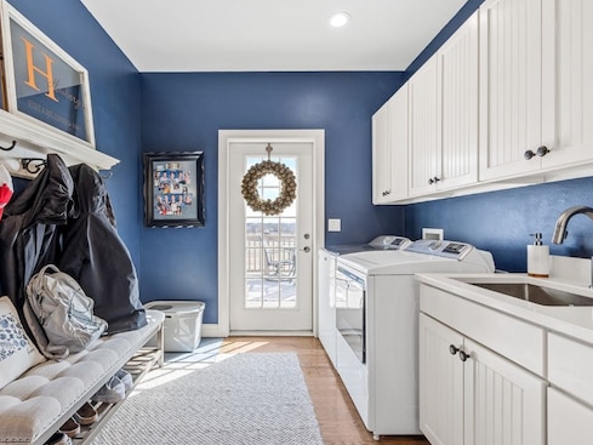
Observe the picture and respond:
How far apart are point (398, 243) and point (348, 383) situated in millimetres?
1284

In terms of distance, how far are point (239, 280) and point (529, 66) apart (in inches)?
110

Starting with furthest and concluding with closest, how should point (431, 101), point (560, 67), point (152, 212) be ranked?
point (152, 212)
point (431, 101)
point (560, 67)

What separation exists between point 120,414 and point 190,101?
2748mm

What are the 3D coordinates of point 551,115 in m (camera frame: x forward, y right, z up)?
(1.37, 0.92, 0.39)

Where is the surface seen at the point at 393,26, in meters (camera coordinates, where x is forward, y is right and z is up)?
(2.73, 0.72, 1.49)

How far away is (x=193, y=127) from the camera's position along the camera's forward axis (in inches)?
133

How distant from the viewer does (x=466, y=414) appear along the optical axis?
146 centimetres

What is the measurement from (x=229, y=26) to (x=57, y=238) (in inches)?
77.2

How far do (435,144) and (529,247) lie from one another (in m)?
0.83

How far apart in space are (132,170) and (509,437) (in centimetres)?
322

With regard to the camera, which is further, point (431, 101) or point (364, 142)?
point (364, 142)

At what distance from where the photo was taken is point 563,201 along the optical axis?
1740 mm

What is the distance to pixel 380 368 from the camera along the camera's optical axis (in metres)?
1.89

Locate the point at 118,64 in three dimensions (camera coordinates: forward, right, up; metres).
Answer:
(2.84, -1.54, 1.35)

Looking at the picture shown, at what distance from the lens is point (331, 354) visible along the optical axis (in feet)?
9.12

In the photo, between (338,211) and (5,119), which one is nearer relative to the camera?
(5,119)

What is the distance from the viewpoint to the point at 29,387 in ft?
3.92

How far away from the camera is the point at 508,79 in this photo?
1.59 metres

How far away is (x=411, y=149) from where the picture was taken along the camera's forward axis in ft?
8.62

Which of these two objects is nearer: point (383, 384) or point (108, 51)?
point (383, 384)

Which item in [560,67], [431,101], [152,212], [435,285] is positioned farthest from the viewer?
[152,212]

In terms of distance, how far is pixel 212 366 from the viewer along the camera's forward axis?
8.79ft
